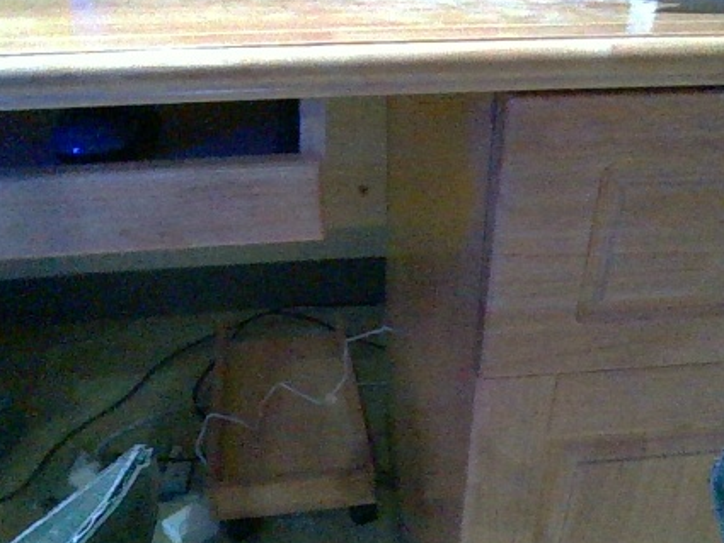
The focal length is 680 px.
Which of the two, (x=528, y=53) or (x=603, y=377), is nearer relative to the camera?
(x=528, y=53)

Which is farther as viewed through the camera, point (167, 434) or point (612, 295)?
point (167, 434)

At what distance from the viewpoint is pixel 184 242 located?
0.389 meters

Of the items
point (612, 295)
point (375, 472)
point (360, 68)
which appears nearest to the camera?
point (360, 68)

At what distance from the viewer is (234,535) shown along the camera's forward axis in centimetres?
97.5

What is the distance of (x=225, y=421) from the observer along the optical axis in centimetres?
109.1

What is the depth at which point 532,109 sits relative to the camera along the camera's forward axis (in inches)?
15.11

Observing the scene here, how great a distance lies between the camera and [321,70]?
0.347 meters

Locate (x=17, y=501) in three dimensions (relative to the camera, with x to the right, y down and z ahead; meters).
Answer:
(-0.547, 0.365, 1.055)

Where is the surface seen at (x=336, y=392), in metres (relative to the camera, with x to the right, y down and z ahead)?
(-0.043, 0.206, 1.144)

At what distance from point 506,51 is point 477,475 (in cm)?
31.8

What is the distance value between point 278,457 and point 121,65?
0.773m

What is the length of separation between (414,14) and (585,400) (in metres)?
0.296

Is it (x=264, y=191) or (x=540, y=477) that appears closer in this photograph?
(x=264, y=191)

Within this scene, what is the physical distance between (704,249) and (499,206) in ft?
0.472

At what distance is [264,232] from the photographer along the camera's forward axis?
0.396 metres

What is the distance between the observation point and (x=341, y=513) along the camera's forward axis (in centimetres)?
100.8

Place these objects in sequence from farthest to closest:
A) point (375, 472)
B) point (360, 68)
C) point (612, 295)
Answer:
point (375, 472)
point (612, 295)
point (360, 68)

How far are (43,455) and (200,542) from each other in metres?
0.366

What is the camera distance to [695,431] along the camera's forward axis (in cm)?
51.6

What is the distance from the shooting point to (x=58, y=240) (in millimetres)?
381

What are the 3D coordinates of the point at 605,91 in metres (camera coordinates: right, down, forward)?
(0.137, -0.101, 0.385)

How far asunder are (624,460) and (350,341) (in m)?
0.837
